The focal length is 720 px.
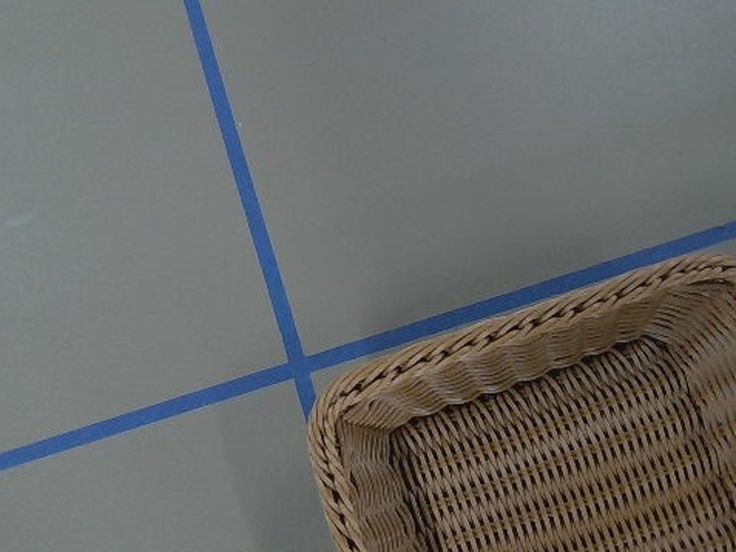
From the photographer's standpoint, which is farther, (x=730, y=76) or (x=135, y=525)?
(x=730, y=76)

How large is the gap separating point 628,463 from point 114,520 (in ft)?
0.98

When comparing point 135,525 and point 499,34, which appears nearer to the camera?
point 135,525

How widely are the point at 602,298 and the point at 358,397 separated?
5.24 inches

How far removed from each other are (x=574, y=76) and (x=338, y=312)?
8.35 inches

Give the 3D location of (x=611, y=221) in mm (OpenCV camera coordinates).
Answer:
(149, -33, 439)

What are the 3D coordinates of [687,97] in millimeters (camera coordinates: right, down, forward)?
(200, -112, 452)

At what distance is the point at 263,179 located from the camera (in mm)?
455

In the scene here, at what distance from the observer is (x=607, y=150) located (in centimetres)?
44.8

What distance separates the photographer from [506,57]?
1.519 ft

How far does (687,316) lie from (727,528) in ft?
0.39

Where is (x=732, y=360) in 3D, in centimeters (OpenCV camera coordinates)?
(19.3, 4.5, 37.8)

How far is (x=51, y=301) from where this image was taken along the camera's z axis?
44.7cm

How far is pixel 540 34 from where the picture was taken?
46.5 centimetres

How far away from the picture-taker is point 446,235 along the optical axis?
44.2 centimetres

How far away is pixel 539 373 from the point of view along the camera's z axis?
1.328ft

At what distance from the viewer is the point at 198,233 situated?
45.0 cm

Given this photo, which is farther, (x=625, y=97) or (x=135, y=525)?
(x=625, y=97)

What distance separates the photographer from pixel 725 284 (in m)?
0.36

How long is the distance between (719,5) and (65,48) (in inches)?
16.82

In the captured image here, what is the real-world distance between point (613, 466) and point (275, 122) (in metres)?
0.29
